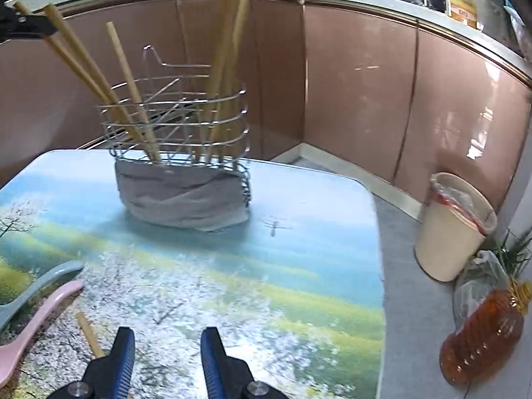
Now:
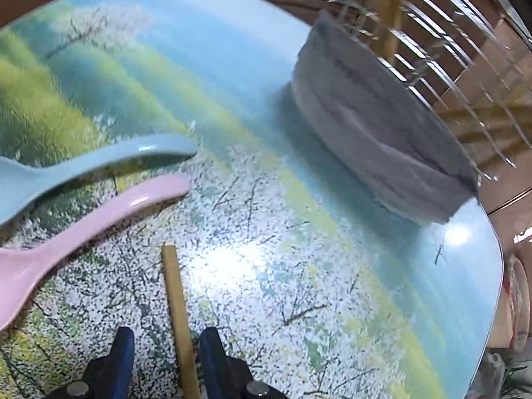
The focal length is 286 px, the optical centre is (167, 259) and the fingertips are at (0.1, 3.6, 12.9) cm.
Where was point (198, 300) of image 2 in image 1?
[103, 333]
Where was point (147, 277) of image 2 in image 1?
[74, 334]
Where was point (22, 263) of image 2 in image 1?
[8, 349]
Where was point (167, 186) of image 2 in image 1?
[71, 285]
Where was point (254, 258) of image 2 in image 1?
[127, 301]
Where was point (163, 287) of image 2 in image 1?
[83, 335]
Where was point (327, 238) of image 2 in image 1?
[169, 270]
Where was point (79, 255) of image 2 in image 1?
[38, 338]
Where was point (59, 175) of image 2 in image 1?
[17, 303]
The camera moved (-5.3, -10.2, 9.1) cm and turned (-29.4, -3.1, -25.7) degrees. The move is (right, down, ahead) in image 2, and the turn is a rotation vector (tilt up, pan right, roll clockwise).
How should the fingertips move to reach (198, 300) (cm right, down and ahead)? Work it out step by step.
In image 1: (103, 333)
Lens distortion: small
Corrected for the turn = (103, 333) rotated by (29.4, 3.1, 25.7) degrees = (125, 155)
Shift in y = 155 − 300 = -145 px
Pixels from centre = 155 − 259 = -104 px
Depth = (focal length × move down − pixels from centre × move ahead) / shift = (286 × (-10.2) − (-104) × 9.1) / (-145) = (-2917.2 − (-946.4)) / (-145) = -1970.8 / (-145) = 13.6 cm
Right of the camera = (x − centre x) × depth / focal length = (198 − 167) × 13.6 / 286 = 1.5 cm
Down from the camera = (y − centre y) × depth / focal length = (300 − 259) × 13.6 / 286 = 1.9 cm
Offset = (right, down, depth) − fingertips = (1.5, 1.9, 13.6) − (0.1, 3.6, 12.9) = (1.4, -1.7, 0.7) cm
Would closing now pinch that exact spot? maybe
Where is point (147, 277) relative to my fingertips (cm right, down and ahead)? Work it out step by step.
In image 1: (74, 334)
Lens distortion: small
Corrected for the turn = (74, 334) rotated by (29.4, 3.1, 25.7) degrees = (98, 143)
Shift in y = 143 − 277 = -134 px
Pixels from centre = 143 − 259 = -116 px
Depth = (focal length × move down − pixels from centre × move ahead) / shift = (286 × (-10.2) − (-116) × 9.1) / (-134) = (-2917.2 − (-1055.6)) / (-134) = -1861.6 / (-134) = 13.9 cm
Right of the camera = (x − centre x) × depth / focal length = (147 − 167) × 13.9 / 286 = -1.0 cm
Down from the camera = (y − centre y) × depth / focal length = (277 − 259) × 13.9 / 286 = 0.9 cm
Offset = (right, down, depth) − fingertips = (-1.0, 0.9, 13.9) − (0.1, 3.6, 12.9) = (-1.1, -2.7, 1.0) cm
Would closing now pinch that exact spot? no
